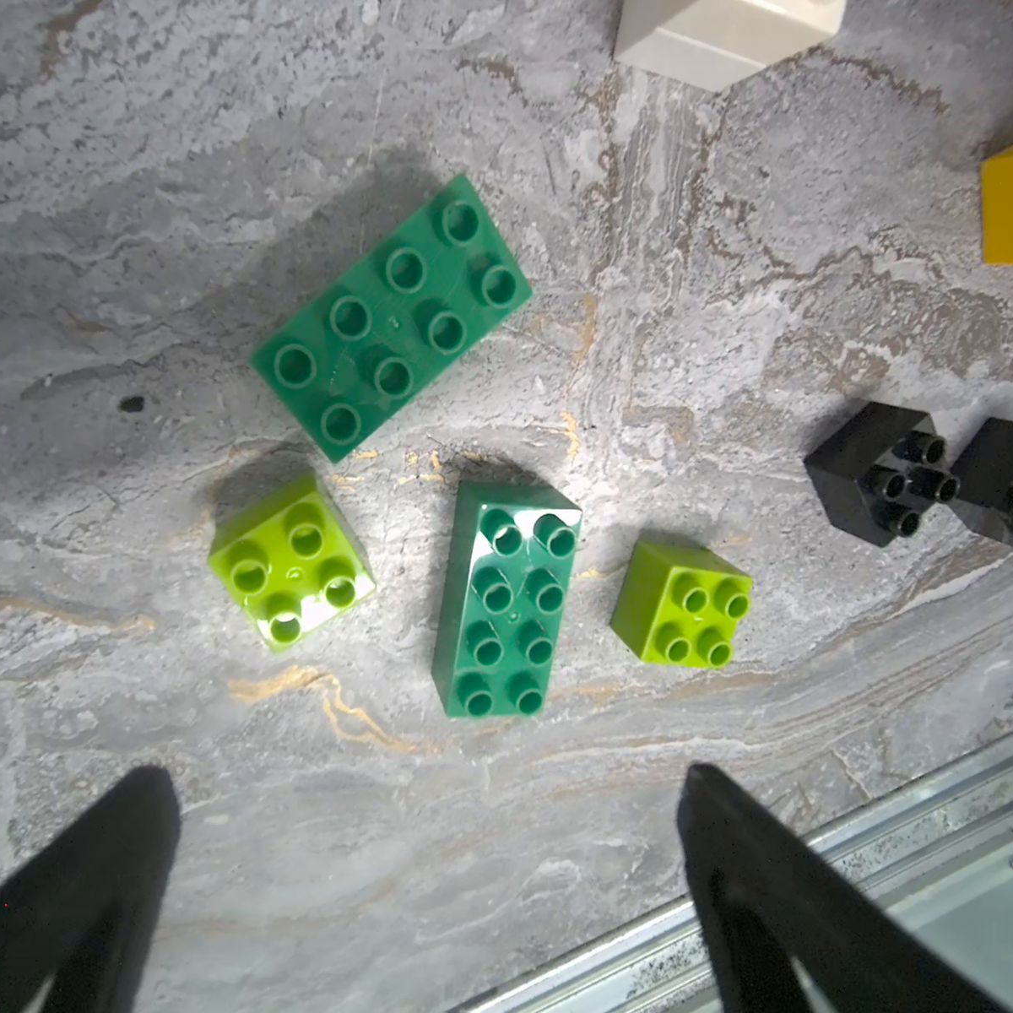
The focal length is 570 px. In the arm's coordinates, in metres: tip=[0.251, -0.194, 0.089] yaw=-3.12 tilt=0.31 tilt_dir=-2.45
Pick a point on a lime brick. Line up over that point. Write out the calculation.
Lime brick: at (285, 557)
Where the gripper would land: (366, 590)
Offset right in the image ≈ -0.022 m
Offset up in the image ≈ 0.021 m
Image right, in the arm's axes = (cos(yaw), sin(yaw)) = (cos(-3.12), sin(-3.12)) = (-1.000, -0.022)
Image up, in the arm's axes = (-sin(yaw), cos(yaw)) = (0.022, -1.000)
Move = offset right · image right + offset up · image up = -0.022 · (-1.000, -0.022) + 0.021 · (0.022, -1.000) = (0.022, -0.021) m
Target = tip + move = (0.251, -0.194) + (0.022, -0.021) = (0.273, -0.215) m
Distance to move = √(0.022² + (-0.021)²) = 0.030 m
Lined up already (within 0.02 m)? 0.030 ≥ 0.02, so no
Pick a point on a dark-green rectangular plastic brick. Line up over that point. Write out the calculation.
Dark-green rectangular plastic brick: at (437, 283)
Where the gripper would land: (366, 590)
Offset right in the image ≈ 0.016 m
Offset up in the image ≈ 0.081 m
Image right, in the arm's axes = (cos(yaw), sin(yaw)) = (cos(-3.12), sin(-3.12)) = (-1.000, -0.022)
Image up, in the arm's axes = (-sin(yaw), cos(yaw)) = (0.022, -1.000)
Move = offset right · image right + offset up · image up = 0.016 · (-1.000, -0.022) + 0.081 · (0.022, -1.000) = (-0.014, -0.081) m
Target = tip + move = (0.251, -0.194) + (-0.014, -0.081) = (0.237, -0.275) m
Distance to move = √((-0.014)² + (-0.081)²) = 0.082 m
Lined up already (within 0.02 m)? 0.082 ≥ 0.02, so no
